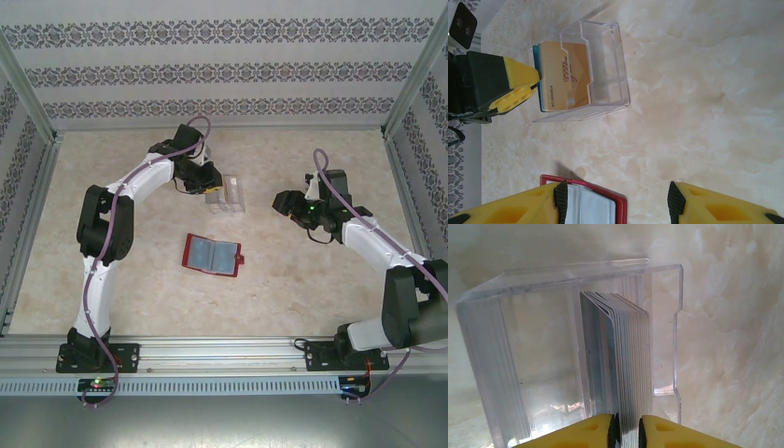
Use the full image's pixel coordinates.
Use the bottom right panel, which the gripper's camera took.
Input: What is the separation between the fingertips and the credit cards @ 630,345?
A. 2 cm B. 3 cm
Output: B
